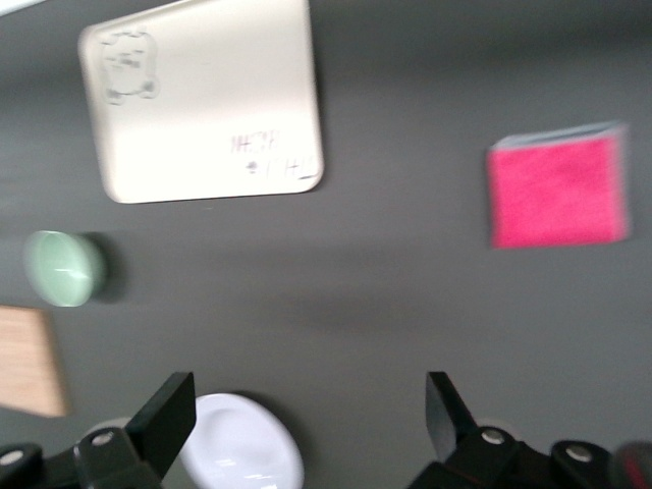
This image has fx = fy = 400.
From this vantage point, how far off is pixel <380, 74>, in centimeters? That's 46.6 cm.
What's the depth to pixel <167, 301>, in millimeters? It's about 667 mm away.
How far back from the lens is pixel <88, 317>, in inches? I'd estimate 29.6 in.
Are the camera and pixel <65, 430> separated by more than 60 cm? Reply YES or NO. YES
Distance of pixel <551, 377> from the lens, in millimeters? That's 469 mm.
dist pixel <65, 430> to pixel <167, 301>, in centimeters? Best guess: 48.3 cm.
